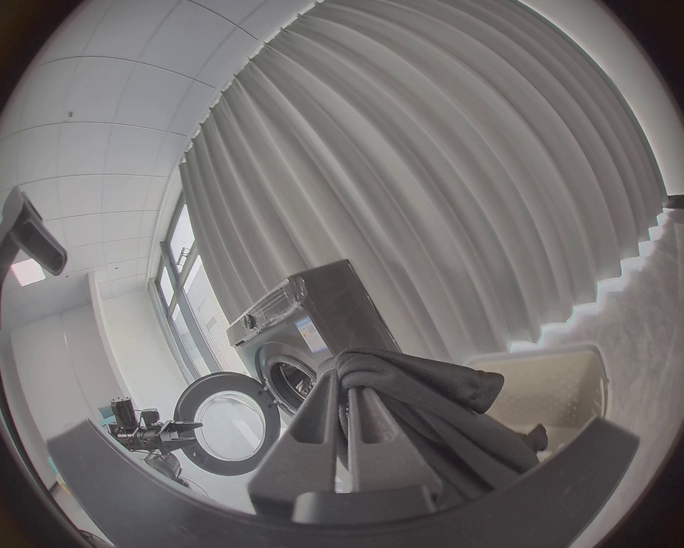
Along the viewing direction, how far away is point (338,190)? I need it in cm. It's about 90.8 centimeters away.
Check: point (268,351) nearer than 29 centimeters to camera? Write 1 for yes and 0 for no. 0
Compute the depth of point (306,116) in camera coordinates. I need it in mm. The depth is 827 millimeters.
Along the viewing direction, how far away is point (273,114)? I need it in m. That's 0.959 meters.
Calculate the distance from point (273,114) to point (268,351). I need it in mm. It's about 1422 millimeters.
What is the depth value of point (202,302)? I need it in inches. The camera is 85.4 inches from point (202,302).
